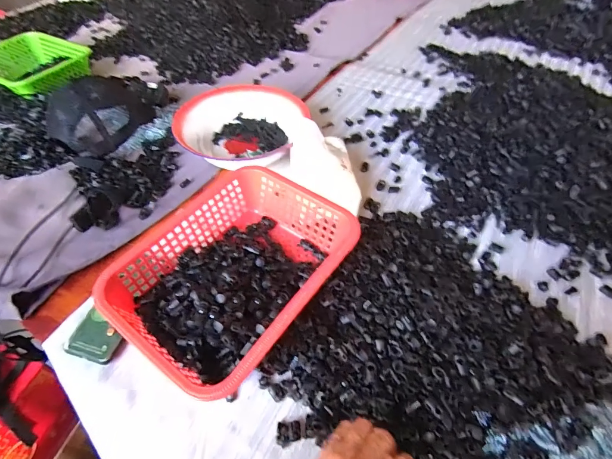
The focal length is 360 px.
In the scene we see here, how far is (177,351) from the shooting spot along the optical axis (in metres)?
0.383

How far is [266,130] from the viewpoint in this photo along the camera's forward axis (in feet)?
2.349

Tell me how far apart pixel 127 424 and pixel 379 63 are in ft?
3.027

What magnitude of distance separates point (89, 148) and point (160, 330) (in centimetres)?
41.6

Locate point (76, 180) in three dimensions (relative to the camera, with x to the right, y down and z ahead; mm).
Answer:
(-432, -92, 637)

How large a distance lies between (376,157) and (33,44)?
97.2cm

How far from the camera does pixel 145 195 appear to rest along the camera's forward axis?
60.9 centimetres

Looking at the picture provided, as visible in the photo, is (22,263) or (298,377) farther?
(22,263)

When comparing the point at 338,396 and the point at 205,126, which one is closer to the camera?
the point at 338,396

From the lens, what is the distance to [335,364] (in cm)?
40.7

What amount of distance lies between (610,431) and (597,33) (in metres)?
0.946

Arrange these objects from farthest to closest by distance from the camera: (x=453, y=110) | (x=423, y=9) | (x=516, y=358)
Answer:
(x=423, y=9)
(x=453, y=110)
(x=516, y=358)

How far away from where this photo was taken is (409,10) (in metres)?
1.148

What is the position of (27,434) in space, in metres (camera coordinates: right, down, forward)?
(-0.514, 0.378, 0.617)

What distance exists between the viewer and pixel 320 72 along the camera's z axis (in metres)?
0.900

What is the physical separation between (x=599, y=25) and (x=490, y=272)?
822 millimetres

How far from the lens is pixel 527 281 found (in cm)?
50.8

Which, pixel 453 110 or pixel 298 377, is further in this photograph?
pixel 453 110

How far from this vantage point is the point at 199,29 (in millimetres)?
951

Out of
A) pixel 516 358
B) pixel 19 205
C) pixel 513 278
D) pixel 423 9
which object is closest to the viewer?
pixel 516 358

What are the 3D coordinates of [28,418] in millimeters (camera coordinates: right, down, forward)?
(-511, 347, 616)

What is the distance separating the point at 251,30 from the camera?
972 millimetres

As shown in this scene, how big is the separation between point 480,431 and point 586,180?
41.6 centimetres
